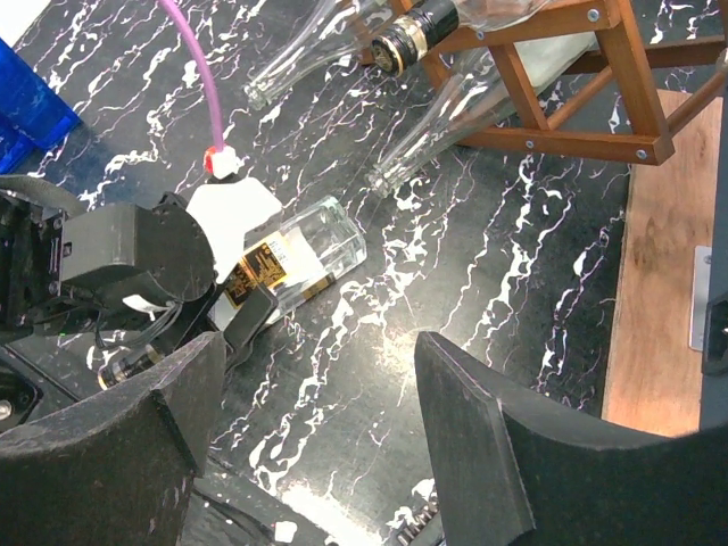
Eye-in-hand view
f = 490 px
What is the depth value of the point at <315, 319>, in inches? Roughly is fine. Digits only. 19
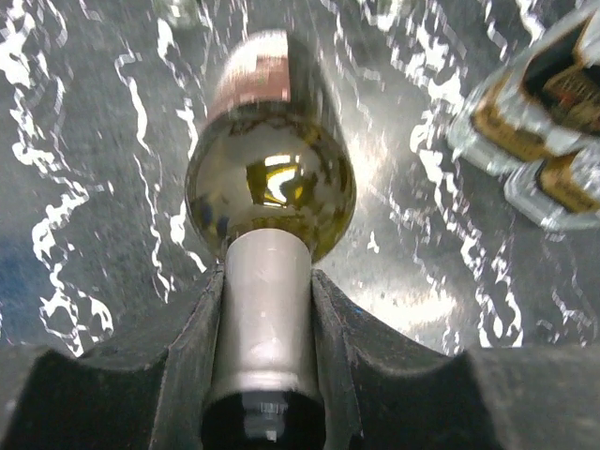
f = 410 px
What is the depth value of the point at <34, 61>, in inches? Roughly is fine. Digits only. 12
